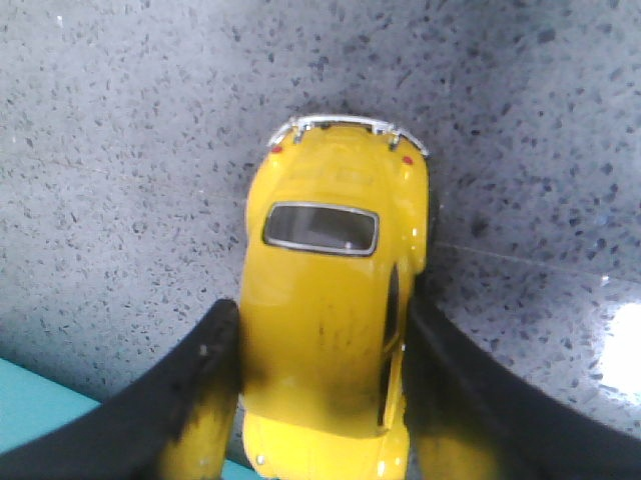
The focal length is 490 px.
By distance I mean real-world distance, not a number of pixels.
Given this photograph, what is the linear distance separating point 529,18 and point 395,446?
4.06 inches

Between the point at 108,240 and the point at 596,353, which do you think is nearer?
the point at 596,353

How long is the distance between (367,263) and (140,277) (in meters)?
0.11

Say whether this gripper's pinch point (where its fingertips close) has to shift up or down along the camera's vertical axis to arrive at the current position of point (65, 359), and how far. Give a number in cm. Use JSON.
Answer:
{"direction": "down", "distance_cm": 2.7}

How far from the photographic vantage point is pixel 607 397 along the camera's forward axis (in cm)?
12.5

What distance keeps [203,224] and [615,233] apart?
0.12 m

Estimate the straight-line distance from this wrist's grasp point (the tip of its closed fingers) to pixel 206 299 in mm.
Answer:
69

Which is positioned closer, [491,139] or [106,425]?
[106,425]

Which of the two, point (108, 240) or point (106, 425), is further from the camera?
point (108, 240)

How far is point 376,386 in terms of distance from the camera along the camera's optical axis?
10.5 centimetres

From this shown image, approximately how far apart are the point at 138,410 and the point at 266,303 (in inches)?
1.56

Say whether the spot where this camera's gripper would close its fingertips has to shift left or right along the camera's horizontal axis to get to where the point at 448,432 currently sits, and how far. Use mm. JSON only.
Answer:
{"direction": "right", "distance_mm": 21}

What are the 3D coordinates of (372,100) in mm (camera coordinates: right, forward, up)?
(14, 132, 32)

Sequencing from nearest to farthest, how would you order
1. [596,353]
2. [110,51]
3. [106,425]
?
[106,425], [596,353], [110,51]

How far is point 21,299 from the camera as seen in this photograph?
0.22m

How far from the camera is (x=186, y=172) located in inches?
6.50

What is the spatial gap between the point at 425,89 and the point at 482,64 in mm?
14

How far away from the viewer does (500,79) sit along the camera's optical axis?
11.8 cm

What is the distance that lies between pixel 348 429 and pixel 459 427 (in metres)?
0.04

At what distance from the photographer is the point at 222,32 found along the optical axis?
5.84 inches

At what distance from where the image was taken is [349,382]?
0.345 ft

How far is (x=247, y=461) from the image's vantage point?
17.8 centimetres

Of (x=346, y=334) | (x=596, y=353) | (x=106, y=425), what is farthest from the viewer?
(x=596, y=353)

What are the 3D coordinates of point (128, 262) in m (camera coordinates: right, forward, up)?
(-0.072, 0.185, -0.016)

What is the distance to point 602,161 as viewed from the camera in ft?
0.37

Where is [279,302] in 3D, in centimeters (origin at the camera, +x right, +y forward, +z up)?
(-0.9, 10.3, -1.7)

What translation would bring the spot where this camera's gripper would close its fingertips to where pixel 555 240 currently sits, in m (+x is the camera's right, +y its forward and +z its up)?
(0.057, 0.005, 0.028)
